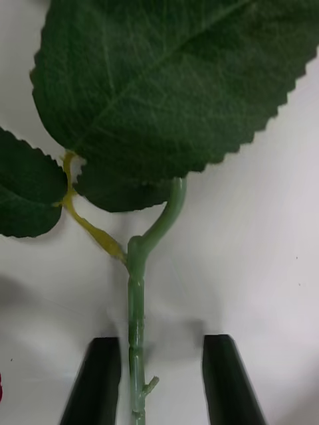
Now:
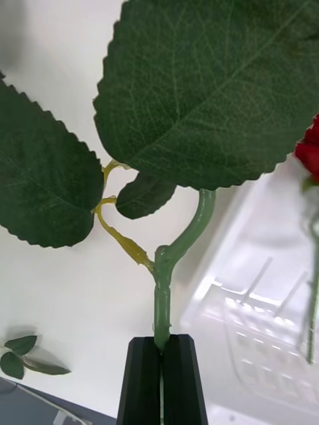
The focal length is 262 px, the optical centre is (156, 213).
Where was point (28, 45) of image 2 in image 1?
out of view
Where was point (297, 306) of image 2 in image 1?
out of view
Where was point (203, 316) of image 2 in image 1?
out of view
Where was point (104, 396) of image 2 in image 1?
out of view
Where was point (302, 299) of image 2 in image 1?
out of view
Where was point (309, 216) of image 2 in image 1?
out of view
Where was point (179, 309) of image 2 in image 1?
out of view
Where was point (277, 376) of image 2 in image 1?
out of view
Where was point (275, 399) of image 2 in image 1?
out of view
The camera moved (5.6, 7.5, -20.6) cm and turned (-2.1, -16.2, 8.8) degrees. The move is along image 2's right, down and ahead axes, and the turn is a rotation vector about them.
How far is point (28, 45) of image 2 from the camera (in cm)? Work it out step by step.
In image 1: out of view, so can't triangulate
Estimated depth ≈ 26.0 cm
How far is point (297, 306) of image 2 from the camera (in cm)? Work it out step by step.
In image 1: out of view, so can't triangulate
Estimated depth ≈ 32.2 cm
